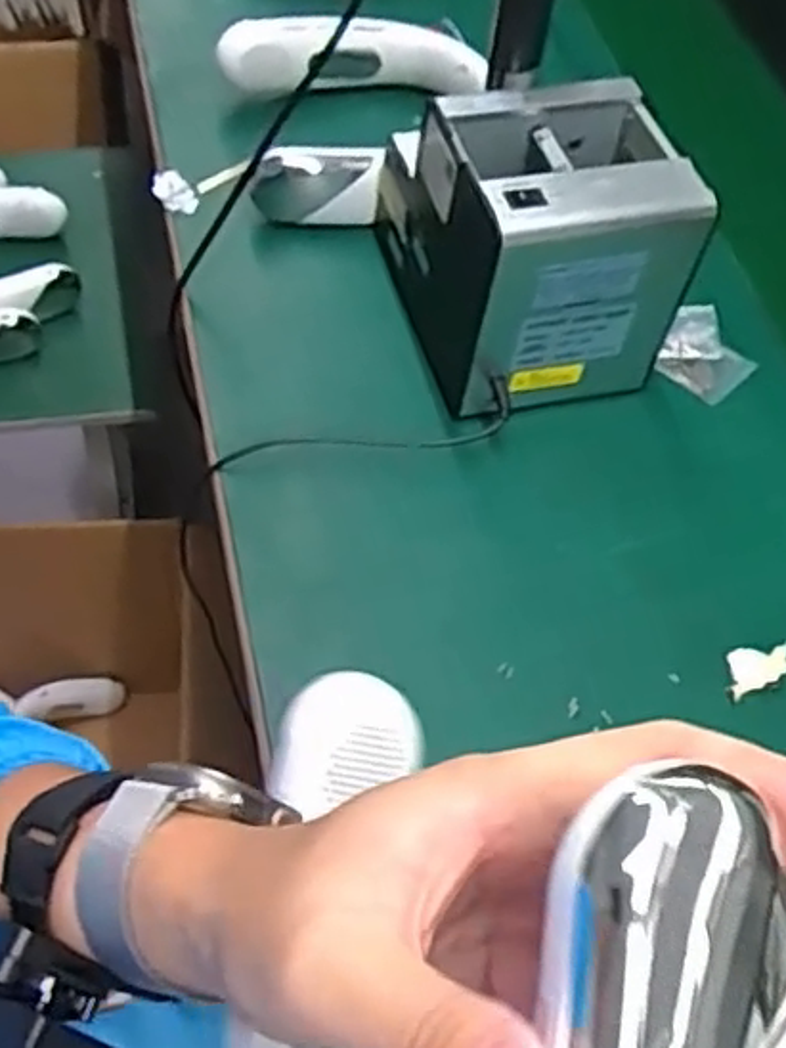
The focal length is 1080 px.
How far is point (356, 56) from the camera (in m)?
0.811
